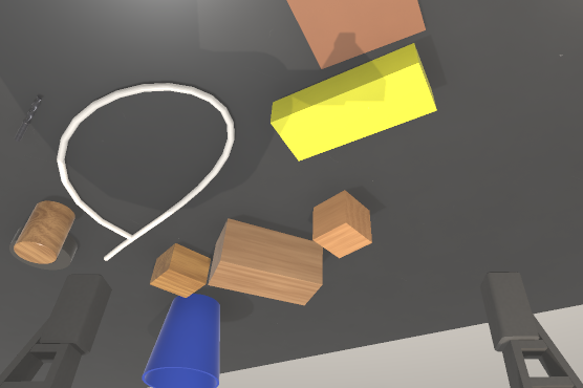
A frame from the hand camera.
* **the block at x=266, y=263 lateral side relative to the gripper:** Left.
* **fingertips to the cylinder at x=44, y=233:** 41.0 centimeters.
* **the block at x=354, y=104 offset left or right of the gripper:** Right 2.4 centimeters.
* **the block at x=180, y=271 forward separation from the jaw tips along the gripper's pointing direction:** 20.8 centimeters.
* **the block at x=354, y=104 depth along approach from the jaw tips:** 21.6 centimeters.
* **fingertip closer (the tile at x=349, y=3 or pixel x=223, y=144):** The tile at x=349, y=3.
